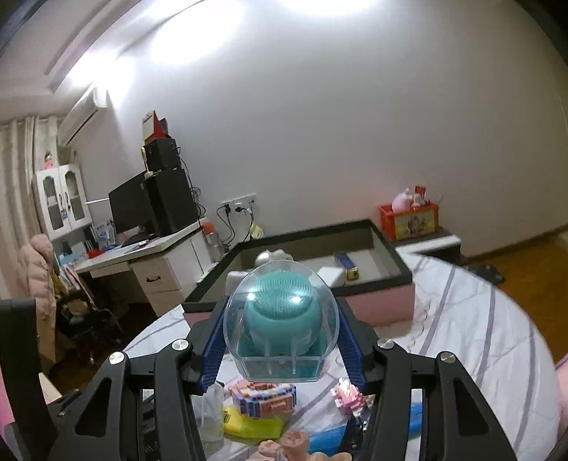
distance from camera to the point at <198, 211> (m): 1.5
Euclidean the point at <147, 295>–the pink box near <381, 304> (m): 1.3
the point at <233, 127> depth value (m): 1.3
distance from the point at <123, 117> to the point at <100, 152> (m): 0.5
